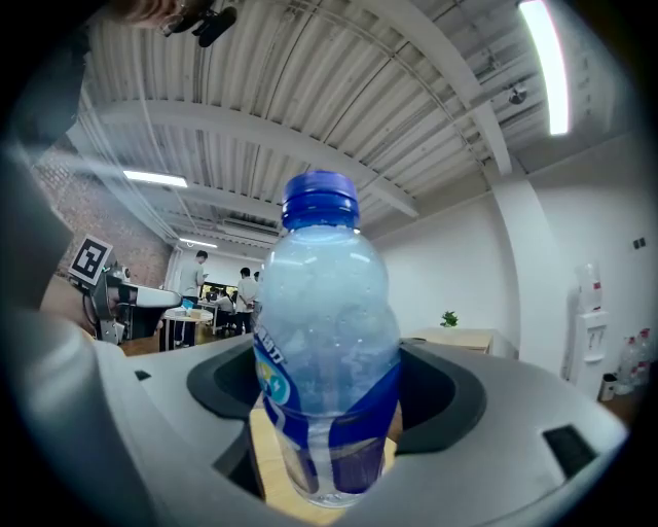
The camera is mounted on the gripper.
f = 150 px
Pixel (250, 195) is how far from pixel (208, 218)?
A. 10.0 ft B. 4.3 ft C. 6.6 ft D. 2.9 ft
C. 6.6 ft

Can you see whether pixel (208, 218) or pixel (250, 195) is farther from the camera?
A. pixel (250, 195) B. pixel (208, 218)
B. pixel (208, 218)

which is deeper pixel (208, 335) or pixel (432, 219)
A. pixel (208, 335) B. pixel (432, 219)
A. pixel (208, 335)

For my depth test, please say which of pixel (430, 238) and pixel (256, 140) is the farther object.
A. pixel (430, 238) B. pixel (256, 140)
A. pixel (430, 238)

What's the range from the camera to pixel (217, 132)?
A. 3.8 ft B. 7.3 ft
A. 3.8 ft

Say how far pixel (208, 335) is from pixel (256, 140).
A. 22.4 ft B. 13.1 ft
B. 13.1 ft

